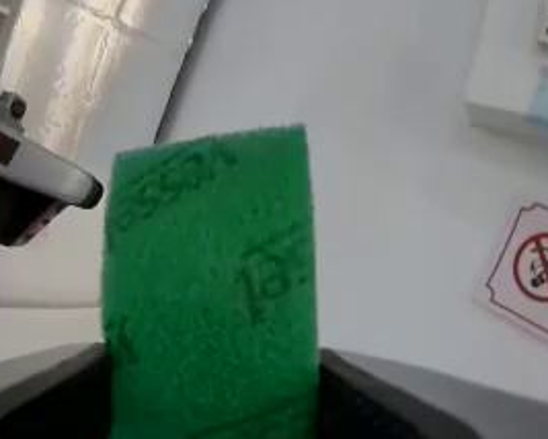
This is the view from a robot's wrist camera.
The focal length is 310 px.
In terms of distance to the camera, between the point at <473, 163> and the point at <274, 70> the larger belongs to the point at <274, 70>.
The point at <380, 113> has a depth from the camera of 402mm.
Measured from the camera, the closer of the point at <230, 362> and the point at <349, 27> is the point at <230, 362>.
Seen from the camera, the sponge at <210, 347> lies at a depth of 87mm.
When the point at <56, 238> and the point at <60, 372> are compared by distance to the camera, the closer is the point at <60, 372>.
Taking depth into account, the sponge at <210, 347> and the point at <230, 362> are 7mm apart.
